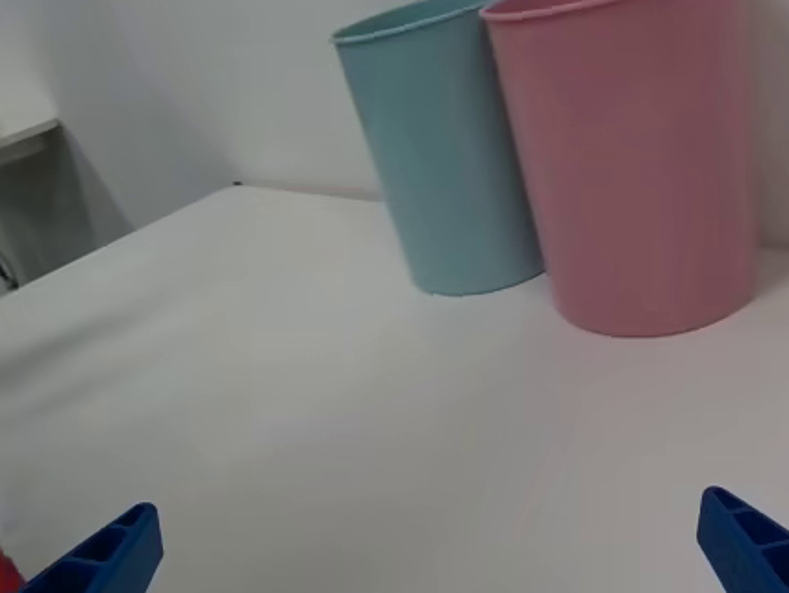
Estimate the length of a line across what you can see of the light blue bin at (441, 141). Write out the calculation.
Actual size ≈ 27.0 cm
Opposite edges: (423, 0), (501, 290)
Size in pixels = √((501 − 423)² + (290 − 0)²) = 300 px
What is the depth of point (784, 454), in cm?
37.1
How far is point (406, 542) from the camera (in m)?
0.39
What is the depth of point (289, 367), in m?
0.59
